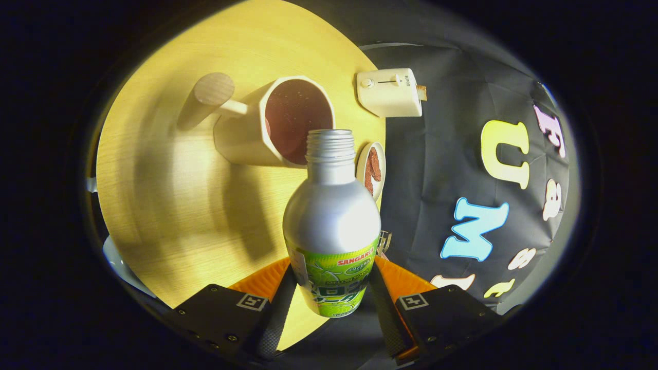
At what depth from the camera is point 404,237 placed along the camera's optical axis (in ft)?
2.234

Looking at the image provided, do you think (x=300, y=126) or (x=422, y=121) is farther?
(x=422, y=121)

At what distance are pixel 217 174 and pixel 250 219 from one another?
0.256 ft

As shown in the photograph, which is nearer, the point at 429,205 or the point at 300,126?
the point at 300,126

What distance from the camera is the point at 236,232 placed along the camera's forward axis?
17.9 cm

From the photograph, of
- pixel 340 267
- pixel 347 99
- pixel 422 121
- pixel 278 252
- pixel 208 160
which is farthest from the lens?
pixel 422 121

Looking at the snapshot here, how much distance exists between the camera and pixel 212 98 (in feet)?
0.205

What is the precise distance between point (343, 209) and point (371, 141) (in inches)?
17.91

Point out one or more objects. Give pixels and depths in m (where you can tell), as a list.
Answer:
- cup [280,124]: 0.168 m
- table [169,195]
- small box [389,92]: 0.322 m
- bottle [331,216]: 0.083 m

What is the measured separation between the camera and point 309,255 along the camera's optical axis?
0.285ft

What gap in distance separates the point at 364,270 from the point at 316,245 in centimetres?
4.5

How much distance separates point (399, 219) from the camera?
688mm

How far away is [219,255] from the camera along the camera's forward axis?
15.7 centimetres

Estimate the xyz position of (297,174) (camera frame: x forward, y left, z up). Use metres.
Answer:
(0.259, 0.056, 0.030)

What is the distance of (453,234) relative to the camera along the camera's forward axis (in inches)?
22.21

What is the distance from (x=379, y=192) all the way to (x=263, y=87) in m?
0.470

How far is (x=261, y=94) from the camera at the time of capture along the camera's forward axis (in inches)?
3.71

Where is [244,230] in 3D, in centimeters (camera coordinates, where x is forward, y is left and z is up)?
(18.8, 11.3, -5.7)
